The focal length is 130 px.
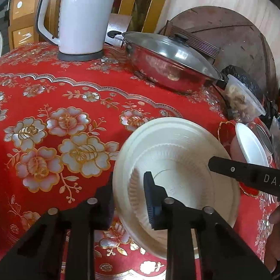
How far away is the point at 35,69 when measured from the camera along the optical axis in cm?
21.1

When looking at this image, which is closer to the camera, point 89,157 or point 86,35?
point 89,157

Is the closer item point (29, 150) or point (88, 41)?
point (29, 150)

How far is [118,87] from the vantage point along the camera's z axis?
9.21 inches

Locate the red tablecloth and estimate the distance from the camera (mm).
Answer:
[50, 103], 170 mm

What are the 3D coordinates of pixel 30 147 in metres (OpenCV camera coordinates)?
(-0.135, 0.008, 0.123)

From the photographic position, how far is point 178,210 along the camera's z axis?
7.0cm

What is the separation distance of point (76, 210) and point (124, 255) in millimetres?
80

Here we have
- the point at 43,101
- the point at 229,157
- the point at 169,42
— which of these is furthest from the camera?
the point at 169,42

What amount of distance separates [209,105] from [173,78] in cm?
14.3

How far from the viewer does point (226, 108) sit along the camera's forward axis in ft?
0.999

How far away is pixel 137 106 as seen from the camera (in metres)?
0.217

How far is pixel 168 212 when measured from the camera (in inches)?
2.77

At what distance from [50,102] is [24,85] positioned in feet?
0.344

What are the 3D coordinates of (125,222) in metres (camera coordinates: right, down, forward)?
(-0.009, 0.056, 0.078)

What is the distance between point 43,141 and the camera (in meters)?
0.134

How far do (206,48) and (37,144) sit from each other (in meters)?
0.942

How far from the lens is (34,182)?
0.105 metres
